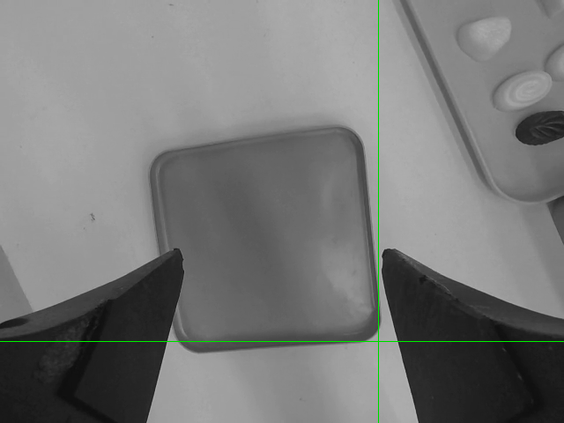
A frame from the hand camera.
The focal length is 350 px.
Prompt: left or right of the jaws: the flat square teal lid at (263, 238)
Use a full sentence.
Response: To line up with the flat square teal lid at (263, 238), the gripper must shift left.

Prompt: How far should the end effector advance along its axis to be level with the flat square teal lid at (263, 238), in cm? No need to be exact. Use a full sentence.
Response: In the pointing direction, the distance still to close between the jaws and the flat square teal lid at (263, 238) is 10 cm.

